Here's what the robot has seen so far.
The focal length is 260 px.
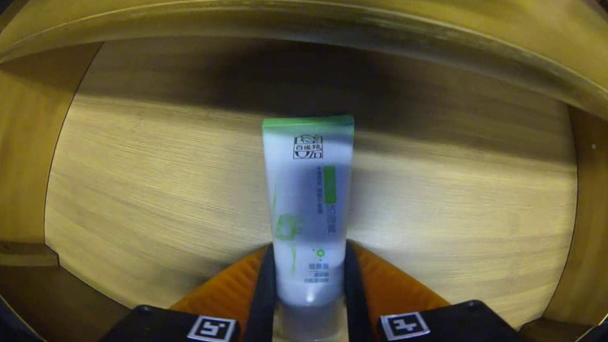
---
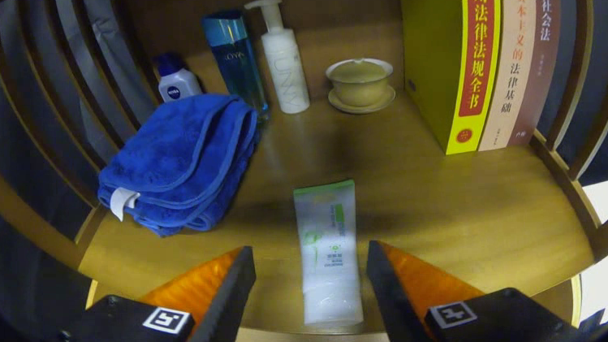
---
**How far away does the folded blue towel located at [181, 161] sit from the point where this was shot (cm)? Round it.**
24

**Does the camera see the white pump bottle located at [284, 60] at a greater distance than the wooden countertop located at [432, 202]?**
Yes.

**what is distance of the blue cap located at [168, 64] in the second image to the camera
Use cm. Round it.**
33

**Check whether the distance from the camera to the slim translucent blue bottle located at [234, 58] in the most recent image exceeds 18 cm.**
Yes.

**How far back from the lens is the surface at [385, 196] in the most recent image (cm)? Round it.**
24

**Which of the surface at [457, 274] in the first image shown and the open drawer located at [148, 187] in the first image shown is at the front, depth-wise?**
surface at [457, 274] in the first image shown

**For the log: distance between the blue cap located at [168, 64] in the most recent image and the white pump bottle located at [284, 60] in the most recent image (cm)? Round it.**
19

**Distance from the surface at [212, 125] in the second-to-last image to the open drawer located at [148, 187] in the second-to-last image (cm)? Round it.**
7

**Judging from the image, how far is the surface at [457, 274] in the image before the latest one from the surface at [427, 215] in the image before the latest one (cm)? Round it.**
5

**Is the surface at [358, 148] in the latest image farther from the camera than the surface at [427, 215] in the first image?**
Yes.

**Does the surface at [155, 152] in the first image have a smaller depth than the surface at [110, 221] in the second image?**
Yes.

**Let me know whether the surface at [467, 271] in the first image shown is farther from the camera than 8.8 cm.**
Yes.

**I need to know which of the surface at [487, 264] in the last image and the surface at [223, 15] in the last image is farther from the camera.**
surface at [223, 15] in the last image

